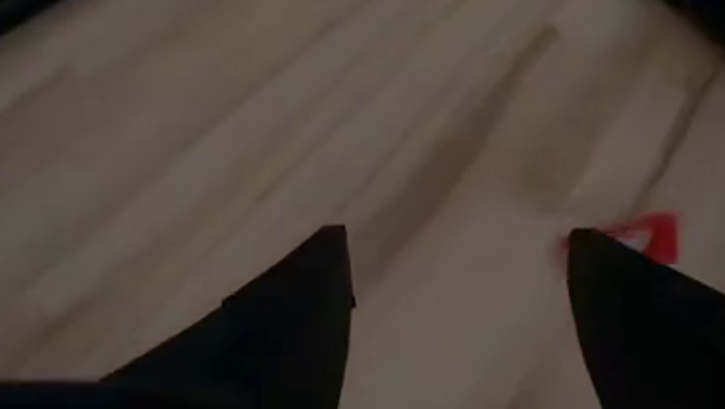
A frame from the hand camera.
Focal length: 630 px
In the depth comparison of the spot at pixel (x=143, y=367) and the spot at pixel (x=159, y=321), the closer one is the spot at pixel (x=143, y=367).
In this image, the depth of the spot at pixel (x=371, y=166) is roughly 41.9cm.
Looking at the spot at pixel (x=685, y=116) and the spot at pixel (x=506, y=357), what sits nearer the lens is the spot at pixel (x=506, y=357).
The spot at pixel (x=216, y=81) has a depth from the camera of 41.6cm.
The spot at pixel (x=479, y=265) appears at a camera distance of 41.3cm.
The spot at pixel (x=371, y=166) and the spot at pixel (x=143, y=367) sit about 35.8cm from each other.
